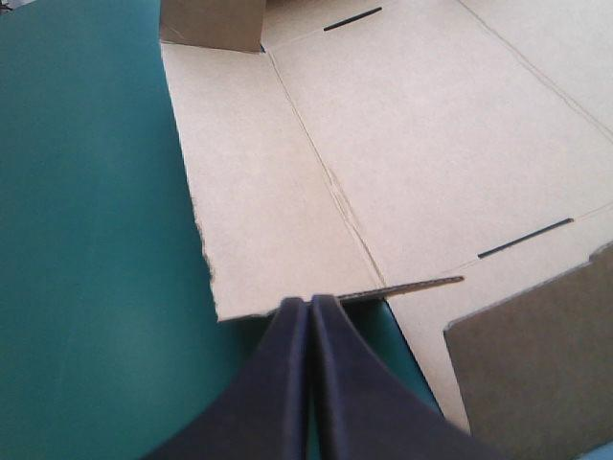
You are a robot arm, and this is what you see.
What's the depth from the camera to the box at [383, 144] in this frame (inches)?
~13.7 inches
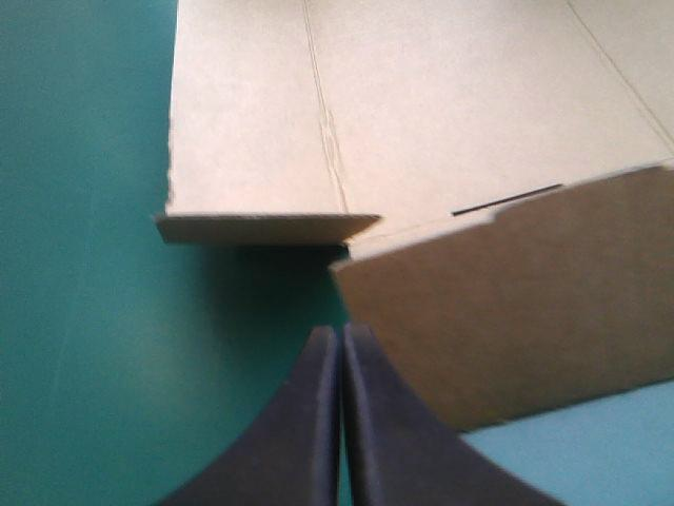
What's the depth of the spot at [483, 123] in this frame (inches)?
~12.6 inches
